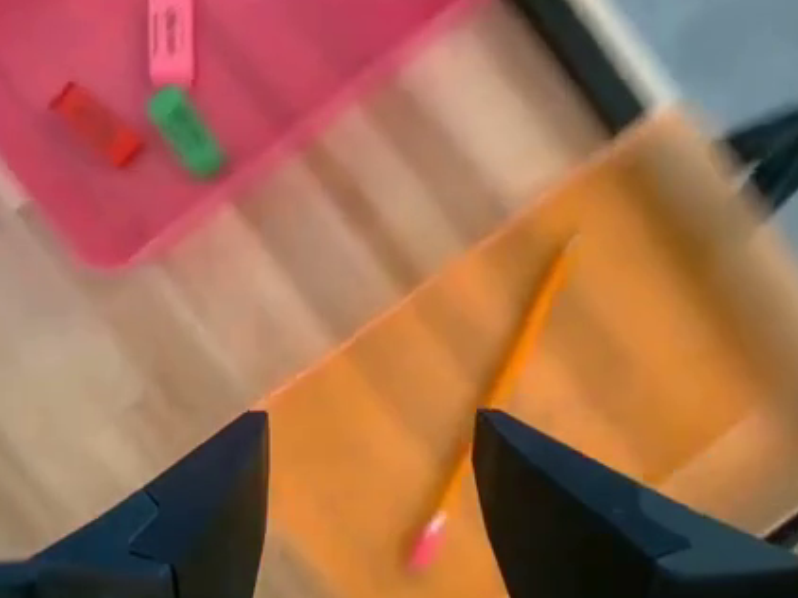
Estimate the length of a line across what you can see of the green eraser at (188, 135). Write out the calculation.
True size ≈ 5.0 cm
Opposite edges: (157, 91), (215, 173)
Apparent size = √((215 − 157)² + (173 − 91)²) = 100 px
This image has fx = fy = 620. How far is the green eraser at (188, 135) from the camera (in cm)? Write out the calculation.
Depth = focal length × true size ÷ apparent size = 620 × 5.0 ÷ 100 = 31.0 cm
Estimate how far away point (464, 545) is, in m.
0.341
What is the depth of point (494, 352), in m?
0.336
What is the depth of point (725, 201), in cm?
28.2
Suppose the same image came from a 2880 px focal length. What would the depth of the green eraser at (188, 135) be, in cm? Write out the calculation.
Depth = focal length × true size ÷ apparent size = 2880 × 5.0 ÷ 100 = 144.0 cm
